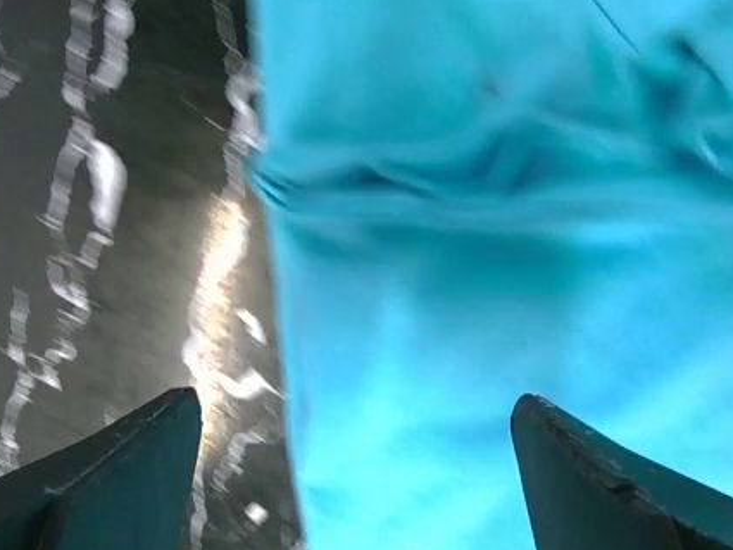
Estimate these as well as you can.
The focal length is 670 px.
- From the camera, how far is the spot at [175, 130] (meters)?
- 0.208 m, roughly.
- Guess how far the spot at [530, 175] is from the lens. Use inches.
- That's 7.0 in.
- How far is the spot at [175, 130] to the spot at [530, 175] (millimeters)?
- They're about 107 mm apart.
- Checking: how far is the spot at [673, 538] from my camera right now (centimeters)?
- Looks like 7.7 cm.
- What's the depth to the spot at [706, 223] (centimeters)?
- About 17.9 cm.
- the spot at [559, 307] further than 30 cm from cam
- Nope.
